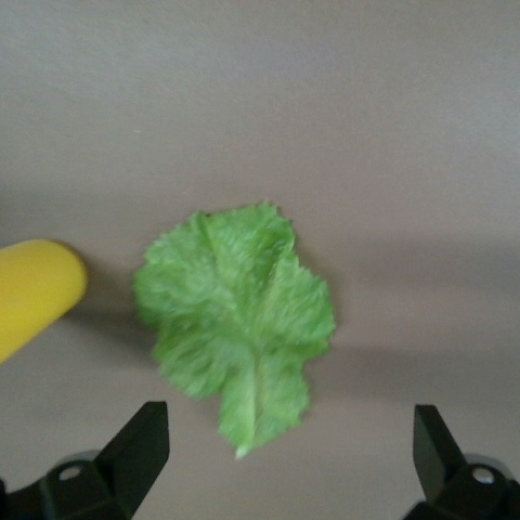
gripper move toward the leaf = left by 1.5 in / up by 0.5 in / forward by 3.4 in
